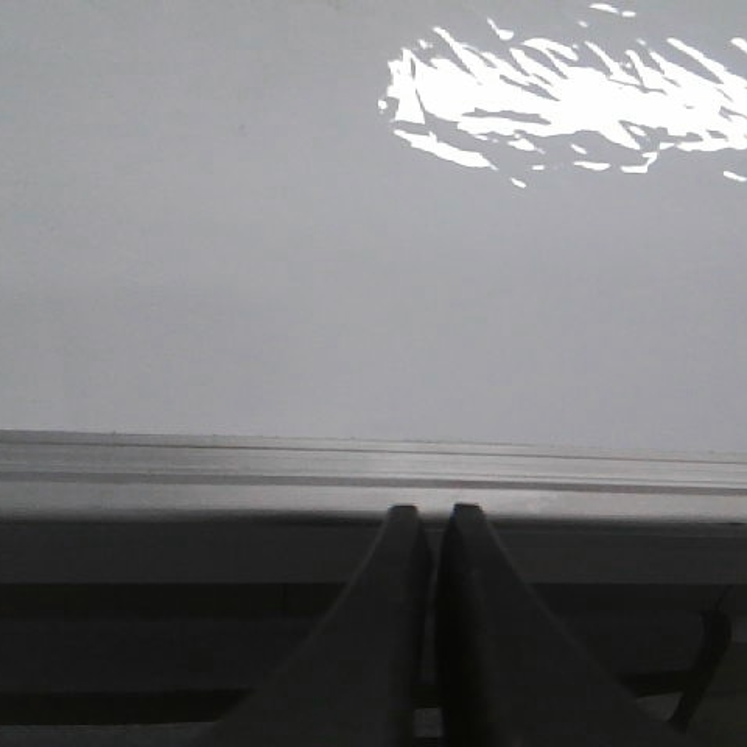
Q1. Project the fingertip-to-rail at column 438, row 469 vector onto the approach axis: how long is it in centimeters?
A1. approx. 6.4 cm

